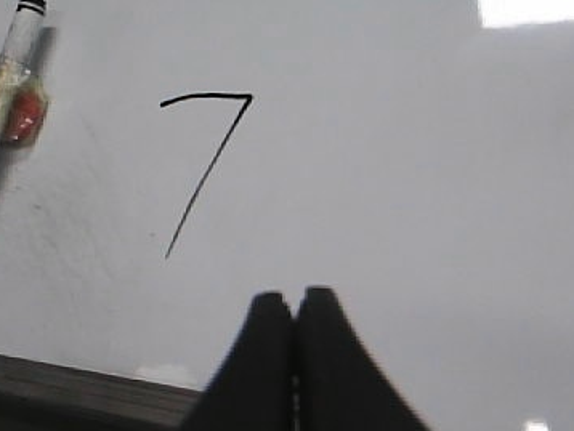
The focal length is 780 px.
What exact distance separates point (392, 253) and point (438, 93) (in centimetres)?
7.6

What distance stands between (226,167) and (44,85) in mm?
138

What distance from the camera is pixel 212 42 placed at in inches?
16.21

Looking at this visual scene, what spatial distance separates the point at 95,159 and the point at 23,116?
52 mm

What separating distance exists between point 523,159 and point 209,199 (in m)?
0.15

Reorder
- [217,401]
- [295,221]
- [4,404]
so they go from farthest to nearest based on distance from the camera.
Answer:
[4,404], [295,221], [217,401]

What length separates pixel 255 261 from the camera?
37.2 cm

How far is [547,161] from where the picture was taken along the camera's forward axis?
32.9 centimetres

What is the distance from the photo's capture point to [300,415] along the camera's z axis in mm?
92

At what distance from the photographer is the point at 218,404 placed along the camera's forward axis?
84mm

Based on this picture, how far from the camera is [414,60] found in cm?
36.4

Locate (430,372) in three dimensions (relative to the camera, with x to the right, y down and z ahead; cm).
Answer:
(5.9, 6.4, 33.0)

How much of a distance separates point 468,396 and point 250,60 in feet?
0.63

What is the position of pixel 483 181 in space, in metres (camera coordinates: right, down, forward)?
(0.085, -0.015, 0.338)

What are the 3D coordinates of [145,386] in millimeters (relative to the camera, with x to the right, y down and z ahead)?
(-66, 79, 379)

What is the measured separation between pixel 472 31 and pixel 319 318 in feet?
0.93

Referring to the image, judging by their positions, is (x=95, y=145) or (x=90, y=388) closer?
(x=90, y=388)

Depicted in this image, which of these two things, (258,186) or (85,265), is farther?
(85,265)

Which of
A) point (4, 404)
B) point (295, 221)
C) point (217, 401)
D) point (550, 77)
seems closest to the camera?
point (217, 401)

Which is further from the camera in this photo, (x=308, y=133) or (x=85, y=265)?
(x=85, y=265)

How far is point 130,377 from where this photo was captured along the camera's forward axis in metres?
0.38

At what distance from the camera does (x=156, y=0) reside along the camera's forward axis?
435 millimetres

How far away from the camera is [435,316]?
33.3 cm
